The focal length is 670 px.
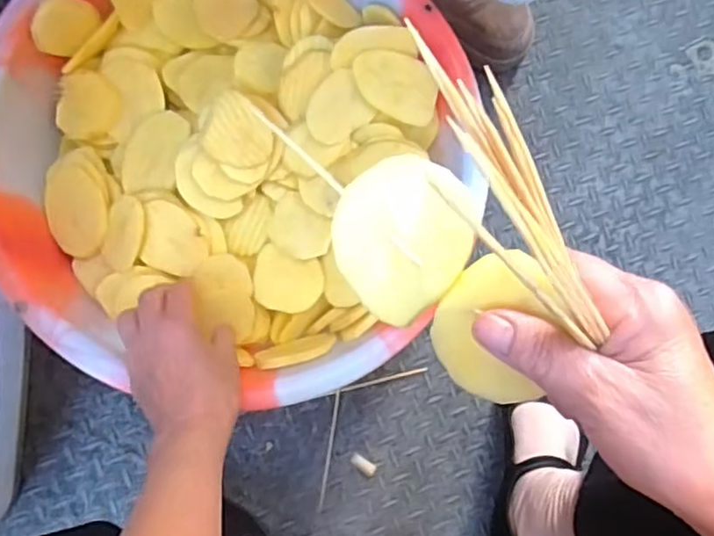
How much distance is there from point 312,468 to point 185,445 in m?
0.270

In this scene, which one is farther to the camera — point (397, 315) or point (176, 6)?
point (176, 6)

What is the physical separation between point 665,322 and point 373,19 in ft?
1.455

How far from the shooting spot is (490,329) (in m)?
0.278

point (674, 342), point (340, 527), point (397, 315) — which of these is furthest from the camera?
point (340, 527)

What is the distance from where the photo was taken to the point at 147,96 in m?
0.596

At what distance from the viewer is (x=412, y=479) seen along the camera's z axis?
0.667 m

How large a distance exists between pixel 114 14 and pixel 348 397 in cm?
40.6

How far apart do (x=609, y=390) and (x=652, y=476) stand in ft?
0.114

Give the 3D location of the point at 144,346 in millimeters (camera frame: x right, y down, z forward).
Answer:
(-150, 56, 491)

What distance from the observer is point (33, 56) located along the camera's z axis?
0.561m

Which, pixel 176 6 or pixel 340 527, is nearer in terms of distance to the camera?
pixel 176 6

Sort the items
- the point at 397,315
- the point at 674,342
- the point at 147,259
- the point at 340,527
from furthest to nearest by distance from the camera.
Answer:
the point at 340,527
the point at 147,259
the point at 397,315
the point at 674,342

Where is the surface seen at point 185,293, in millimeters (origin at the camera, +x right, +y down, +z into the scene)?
(-130, 19, 526)

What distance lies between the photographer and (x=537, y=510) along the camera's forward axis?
56.4cm

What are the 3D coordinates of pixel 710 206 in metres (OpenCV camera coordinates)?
(0.389, -0.067, 0.715)

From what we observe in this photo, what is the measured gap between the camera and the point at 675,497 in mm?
242

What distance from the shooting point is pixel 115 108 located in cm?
59.6

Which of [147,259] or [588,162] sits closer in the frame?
[147,259]

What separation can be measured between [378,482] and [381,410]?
7.0 centimetres

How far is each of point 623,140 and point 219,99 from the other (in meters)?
0.432

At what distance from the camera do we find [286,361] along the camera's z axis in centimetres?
56.1

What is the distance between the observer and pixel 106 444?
0.652 meters
